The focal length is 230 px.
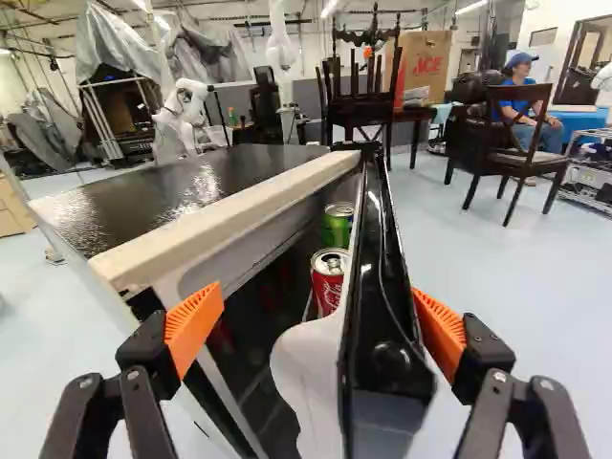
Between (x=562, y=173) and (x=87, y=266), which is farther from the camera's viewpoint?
(x=562, y=173)

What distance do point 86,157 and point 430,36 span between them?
265.53 inches

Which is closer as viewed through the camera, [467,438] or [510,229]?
[467,438]

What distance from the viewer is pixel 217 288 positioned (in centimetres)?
17.0

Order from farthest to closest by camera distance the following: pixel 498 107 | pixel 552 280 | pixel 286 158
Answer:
1. pixel 498 107
2. pixel 552 280
3. pixel 286 158

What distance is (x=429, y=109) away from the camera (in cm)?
204.0

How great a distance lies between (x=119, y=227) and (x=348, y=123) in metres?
2.080

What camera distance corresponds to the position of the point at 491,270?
4.122 feet

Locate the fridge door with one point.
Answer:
(383,374)

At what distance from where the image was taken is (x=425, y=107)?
2.066 m

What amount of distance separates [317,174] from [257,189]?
0.100 m

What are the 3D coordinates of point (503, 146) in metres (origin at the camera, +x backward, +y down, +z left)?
(-1.630, -0.676, -1.362)

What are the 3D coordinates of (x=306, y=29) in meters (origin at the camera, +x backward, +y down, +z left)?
(-5.652, -5.319, 0.232)

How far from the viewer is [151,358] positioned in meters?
0.102

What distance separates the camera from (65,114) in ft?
15.005

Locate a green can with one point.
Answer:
[338, 226]

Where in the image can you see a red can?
[327,280]

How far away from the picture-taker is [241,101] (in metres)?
2.910

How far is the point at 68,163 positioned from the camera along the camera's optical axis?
4722 mm

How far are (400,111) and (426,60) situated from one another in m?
0.553
